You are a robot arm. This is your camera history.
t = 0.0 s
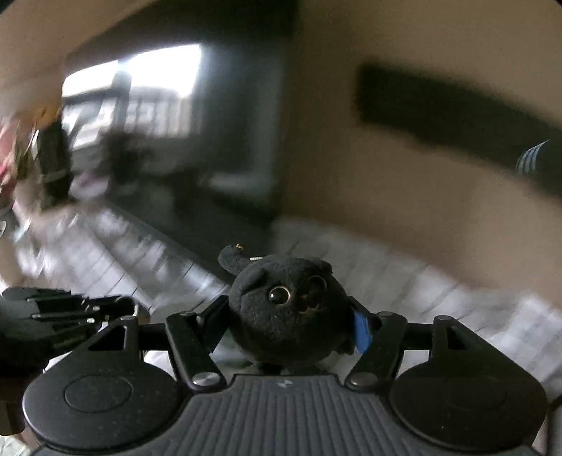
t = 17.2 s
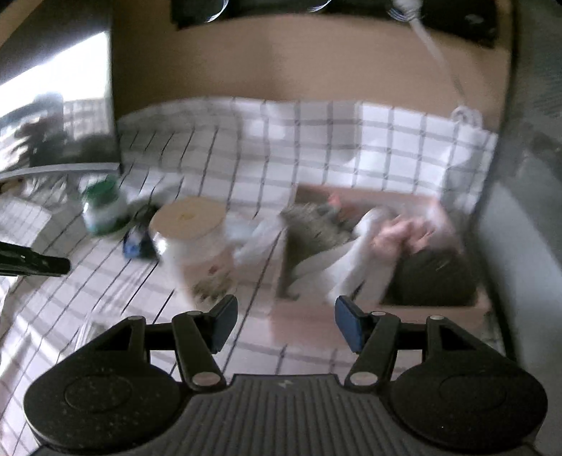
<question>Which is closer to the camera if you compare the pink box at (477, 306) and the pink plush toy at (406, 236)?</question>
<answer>The pink box</answer>
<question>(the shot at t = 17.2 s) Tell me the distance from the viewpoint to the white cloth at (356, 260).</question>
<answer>23.1 cm</answer>
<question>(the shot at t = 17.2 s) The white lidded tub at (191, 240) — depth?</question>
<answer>21.0 cm</answer>
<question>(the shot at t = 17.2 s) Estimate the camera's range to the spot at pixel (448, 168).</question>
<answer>31.4 cm</answer>
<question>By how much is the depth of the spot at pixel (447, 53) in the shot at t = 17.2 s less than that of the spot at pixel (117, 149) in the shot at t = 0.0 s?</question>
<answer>16.1 cm</answer>
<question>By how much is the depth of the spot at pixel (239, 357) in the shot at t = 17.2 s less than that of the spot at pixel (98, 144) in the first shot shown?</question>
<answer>23.9 cm</answer>
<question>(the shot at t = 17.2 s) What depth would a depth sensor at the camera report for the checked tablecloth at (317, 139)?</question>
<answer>37.0 cm</answer>
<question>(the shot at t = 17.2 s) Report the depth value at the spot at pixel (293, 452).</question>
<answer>3.2 cm</answer>
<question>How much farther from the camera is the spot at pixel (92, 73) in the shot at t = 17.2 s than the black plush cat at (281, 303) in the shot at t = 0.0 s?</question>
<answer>16.8 cm</answer>
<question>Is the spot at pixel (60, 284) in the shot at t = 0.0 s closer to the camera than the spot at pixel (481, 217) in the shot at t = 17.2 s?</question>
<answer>No</answer>
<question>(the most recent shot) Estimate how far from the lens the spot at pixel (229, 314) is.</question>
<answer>11.5 cm</answer>
